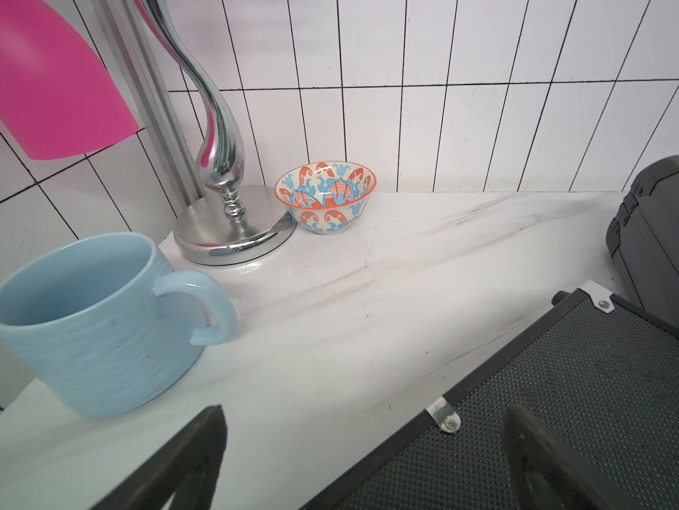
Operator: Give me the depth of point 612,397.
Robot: The camera is separated from point 612,397 by 12.9 cm.
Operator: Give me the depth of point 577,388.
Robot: The camera is separated from point 577,388 by 13.3 cm.
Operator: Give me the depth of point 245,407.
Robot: The camera is separated from point 245,407 by 19.9 cm.
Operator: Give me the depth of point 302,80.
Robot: The camera is separated from point 302,80 by 38.5 cm.
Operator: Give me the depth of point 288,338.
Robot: The camera is separated from point 288,338 by 23.8 cm.
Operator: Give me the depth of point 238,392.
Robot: The camera is separated from point 238,392 by 20.7 cm.
